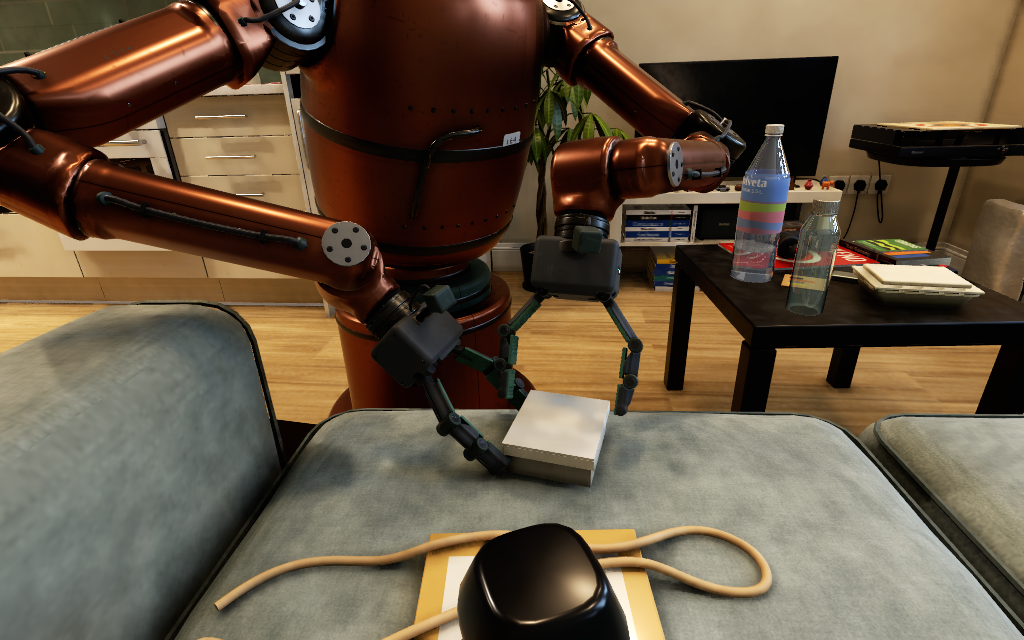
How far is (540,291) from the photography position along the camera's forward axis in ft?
1.970

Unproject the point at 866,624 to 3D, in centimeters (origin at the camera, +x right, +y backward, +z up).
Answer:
(27.5, -40.5, -23.6)

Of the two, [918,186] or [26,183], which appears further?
[918,186]

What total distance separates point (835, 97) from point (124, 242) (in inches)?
122.51

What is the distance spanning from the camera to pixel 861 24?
215.2 cm

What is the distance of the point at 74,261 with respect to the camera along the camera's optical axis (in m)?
2.321

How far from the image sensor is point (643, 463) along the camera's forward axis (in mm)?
586

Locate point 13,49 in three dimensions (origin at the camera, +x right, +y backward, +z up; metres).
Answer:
(-2.422, -2.537, 1.314)

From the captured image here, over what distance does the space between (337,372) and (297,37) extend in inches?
50.22

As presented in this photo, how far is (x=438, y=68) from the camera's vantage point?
734mm

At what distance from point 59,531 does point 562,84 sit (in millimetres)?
2168

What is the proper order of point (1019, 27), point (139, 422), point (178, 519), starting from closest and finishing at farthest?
point (139, 422) → point (178, 519) → point (1019, 27)

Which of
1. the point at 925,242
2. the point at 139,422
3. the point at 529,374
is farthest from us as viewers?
the point at 925,242

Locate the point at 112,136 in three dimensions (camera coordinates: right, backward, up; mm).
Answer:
(-426, -556, 196)

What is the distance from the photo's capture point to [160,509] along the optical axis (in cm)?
45.5

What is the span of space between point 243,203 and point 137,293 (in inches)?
96.05

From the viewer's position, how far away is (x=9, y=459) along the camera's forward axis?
350mm

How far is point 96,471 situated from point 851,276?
132.5 cm

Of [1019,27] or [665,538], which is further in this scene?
[1019,27]

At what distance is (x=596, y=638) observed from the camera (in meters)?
0.272

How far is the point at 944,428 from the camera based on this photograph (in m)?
0.646

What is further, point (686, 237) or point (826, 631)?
point (686, 237)

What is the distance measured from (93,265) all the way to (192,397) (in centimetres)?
241.2
